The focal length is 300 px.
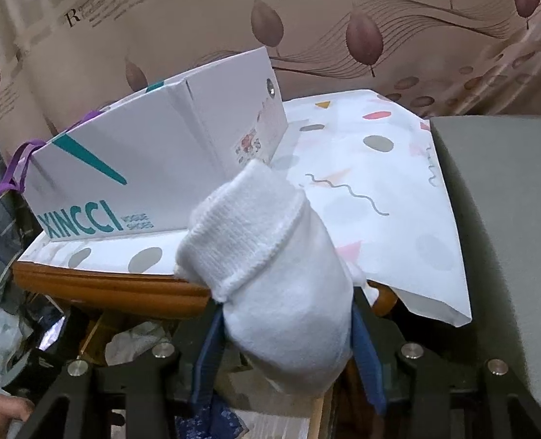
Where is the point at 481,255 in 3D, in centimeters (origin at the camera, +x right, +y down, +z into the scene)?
(15.5, 2.8, 18.0)

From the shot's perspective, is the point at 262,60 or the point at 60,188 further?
the point at 262,60

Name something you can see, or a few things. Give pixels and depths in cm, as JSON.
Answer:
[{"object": "table", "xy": [107, 290], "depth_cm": 21.6}]

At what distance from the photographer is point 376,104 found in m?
0.36

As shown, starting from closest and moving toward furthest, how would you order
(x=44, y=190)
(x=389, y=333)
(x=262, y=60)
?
(x=389, y=333) → (x=44, y=190) → (x=262, y=60)

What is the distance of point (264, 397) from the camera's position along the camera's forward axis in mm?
311

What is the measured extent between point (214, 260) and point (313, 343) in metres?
0.04

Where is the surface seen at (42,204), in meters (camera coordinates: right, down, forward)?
(-0.267, -0.015, 0.275)

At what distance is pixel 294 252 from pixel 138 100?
0.15 metres

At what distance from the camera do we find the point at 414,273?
0.513 feet

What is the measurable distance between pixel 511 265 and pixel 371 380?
0.15 metres

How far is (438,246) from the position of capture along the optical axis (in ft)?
0.58

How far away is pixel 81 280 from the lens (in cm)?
23.2

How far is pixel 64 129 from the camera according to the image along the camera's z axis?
58.3 centimetres

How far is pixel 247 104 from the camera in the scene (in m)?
0.26

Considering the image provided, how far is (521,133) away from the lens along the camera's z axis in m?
0.27

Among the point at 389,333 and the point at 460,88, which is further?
the point at 460,88

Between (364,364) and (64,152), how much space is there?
26.9 centimetres
